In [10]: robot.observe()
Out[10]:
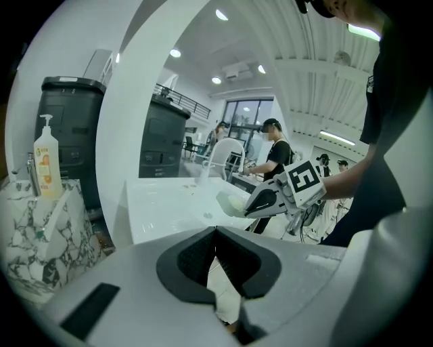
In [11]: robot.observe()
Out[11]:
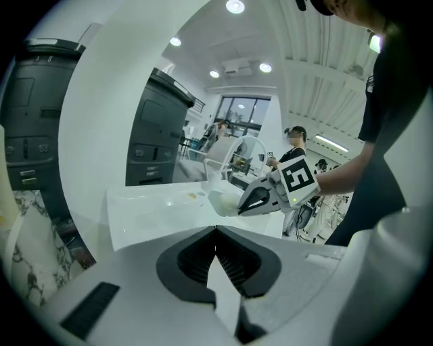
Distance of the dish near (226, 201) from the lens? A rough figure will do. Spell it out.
twenty-five centimetres
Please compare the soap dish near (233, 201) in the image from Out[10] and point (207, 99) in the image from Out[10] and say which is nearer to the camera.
the soap dish near (233, 201) in the image from Out[10]
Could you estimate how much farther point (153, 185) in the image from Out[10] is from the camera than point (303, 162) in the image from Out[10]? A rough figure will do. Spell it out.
twenty-nine centimetres
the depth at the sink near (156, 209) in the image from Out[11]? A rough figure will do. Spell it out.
twenty-eight centimetres
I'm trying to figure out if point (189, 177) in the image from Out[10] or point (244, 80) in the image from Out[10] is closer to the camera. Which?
point (189, 177) in the image from Out[10]
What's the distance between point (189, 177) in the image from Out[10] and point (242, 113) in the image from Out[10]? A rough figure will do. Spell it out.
six hundred twenty-one centimetres
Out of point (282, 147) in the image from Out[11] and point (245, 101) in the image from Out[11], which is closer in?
point (282, 147) in the image from Out[11]
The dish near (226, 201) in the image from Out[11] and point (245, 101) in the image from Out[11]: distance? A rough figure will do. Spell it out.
six hundred seventy-nine centimetres
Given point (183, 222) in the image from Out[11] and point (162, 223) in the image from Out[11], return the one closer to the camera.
point (162, 223) in the image from Out[11]
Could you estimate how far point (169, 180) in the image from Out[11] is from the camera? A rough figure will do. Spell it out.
eighty-five centimetres
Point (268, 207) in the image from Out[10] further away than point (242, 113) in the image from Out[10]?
nope
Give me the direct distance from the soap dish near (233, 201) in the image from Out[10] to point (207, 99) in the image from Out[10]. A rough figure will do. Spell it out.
seven hundred seventy-eight centimetres
